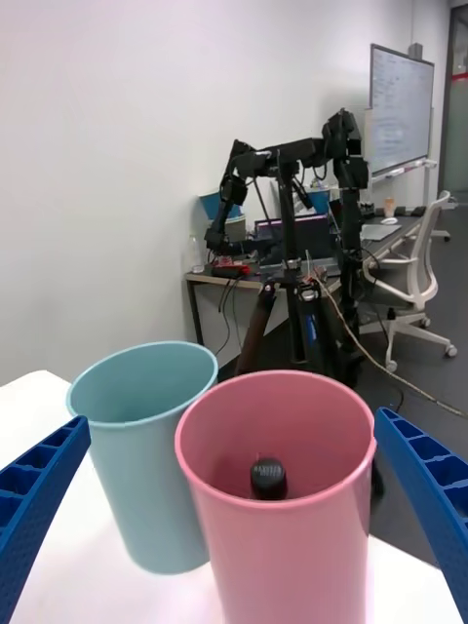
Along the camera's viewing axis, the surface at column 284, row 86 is 8.1 feet out.
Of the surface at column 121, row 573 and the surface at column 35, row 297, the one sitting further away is the surface at column 35, row 297.
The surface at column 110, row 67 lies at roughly 5.1 feet from the camera.
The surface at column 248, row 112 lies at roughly 7.3 feet from the camera.
